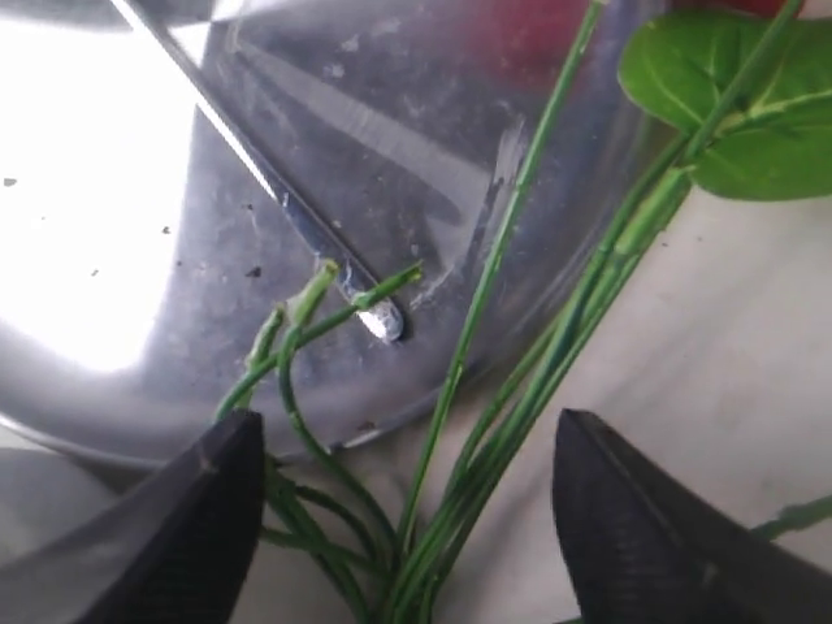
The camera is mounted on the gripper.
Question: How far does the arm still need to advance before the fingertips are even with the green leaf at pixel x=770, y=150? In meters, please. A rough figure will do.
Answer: Close to 0.04 meters.

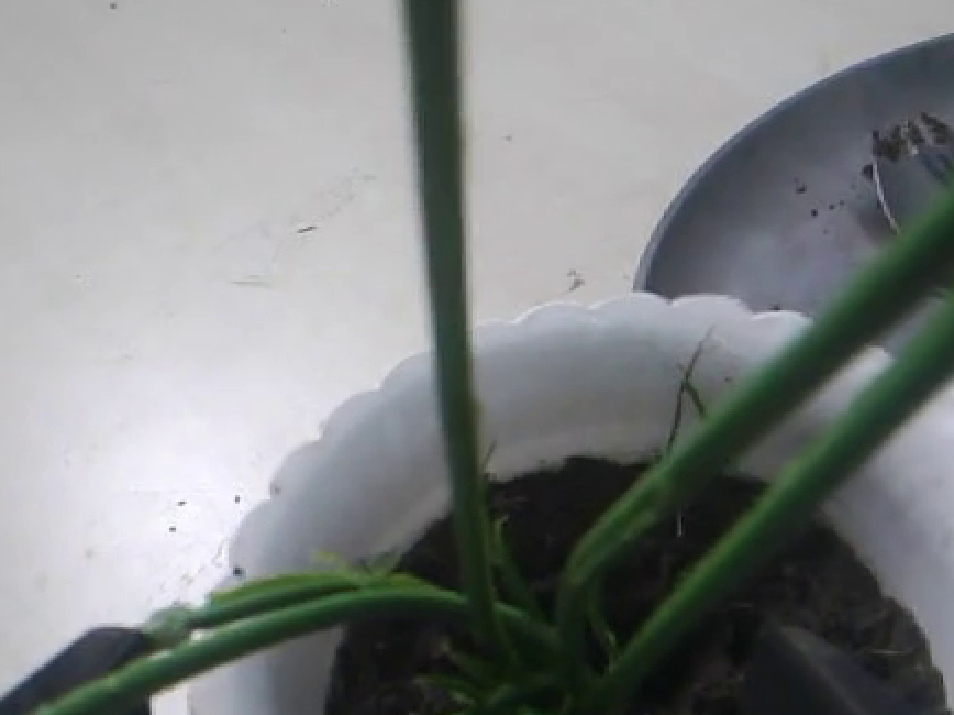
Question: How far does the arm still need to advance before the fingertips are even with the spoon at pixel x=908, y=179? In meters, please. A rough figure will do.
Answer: Close to 0.17 meters.

